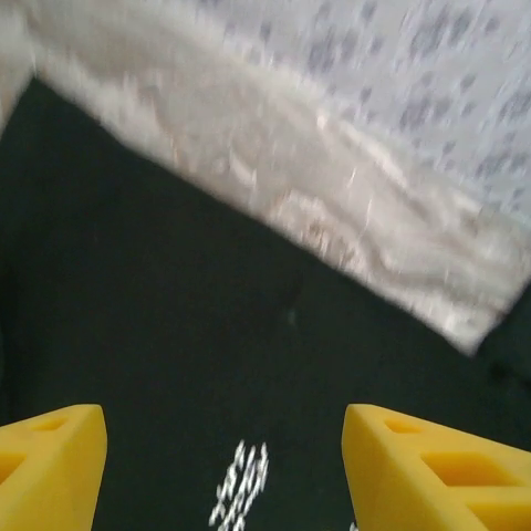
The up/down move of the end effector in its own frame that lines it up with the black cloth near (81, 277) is 5 centimetres down.
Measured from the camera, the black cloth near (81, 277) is 27 centimetres away.
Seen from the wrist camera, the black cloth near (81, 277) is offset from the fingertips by 9 centimetres left.
